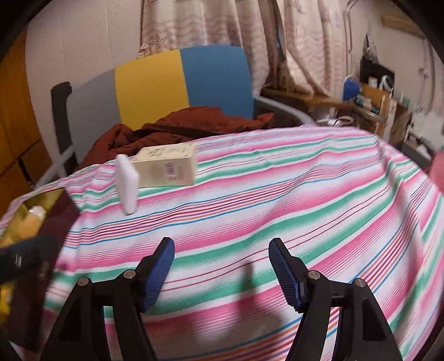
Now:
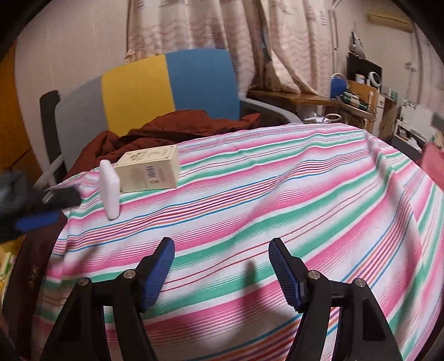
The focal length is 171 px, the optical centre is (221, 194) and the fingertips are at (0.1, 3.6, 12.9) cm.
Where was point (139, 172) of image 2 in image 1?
[158, 168]
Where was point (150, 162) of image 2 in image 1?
[169, 159]
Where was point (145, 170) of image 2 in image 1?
[164, 167]
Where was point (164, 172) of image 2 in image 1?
[183, 169]
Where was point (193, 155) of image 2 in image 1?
[210, 153]
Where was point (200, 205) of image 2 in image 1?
[218, 204]
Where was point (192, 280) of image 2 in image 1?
[201, 279]
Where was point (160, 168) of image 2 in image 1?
[180, 166]
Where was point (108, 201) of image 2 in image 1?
[125, 195]
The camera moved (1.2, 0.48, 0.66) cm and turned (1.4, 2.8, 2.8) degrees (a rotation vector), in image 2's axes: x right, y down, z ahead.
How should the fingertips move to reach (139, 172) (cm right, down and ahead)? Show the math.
In image 1: (158, 168)
Lens distortion: small
Without the rotation = (158, 168) rotated by (-1.4, -2.8, -2.8) degrees = (147, 175)
Parallax in x = 147 - 139 = 8 px, too small to triangulate
Depth ≈ 22.4 cm
Right of the camera ≈ -11.7 cm
Down from the camera ≈ -3.1 cm
Offset = (right, down, depth) - fingertips = (-11.7, -3.1, 22.4) - (0.1, 3.6, 12.9) = (-11.8, -6.7, 9.5) cm
Would closing now pinch that exact spot? no
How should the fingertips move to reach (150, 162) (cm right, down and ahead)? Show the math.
In image 1: (169, 159)
Lens distortion: small
Without the rotation = (169, 159) rotated by (-1.4, -2.8, -2.8) degrees = (158, 166)
Parallax in x = 158 - 150 = 8 px, too small to triangulate
Depth ≈ 21.6 cm
Right of the camera ≈ -9.6 cm
Down from the camera ≈ -4.3 cm
Offset = (right, down, depth) - fingertips = (-9.6, -4.3, 21.6) - (0.1, 3.6, 12.9) = (-9.7, -7.9, 8.7) cm
Would closing now pinch that exact spot? no
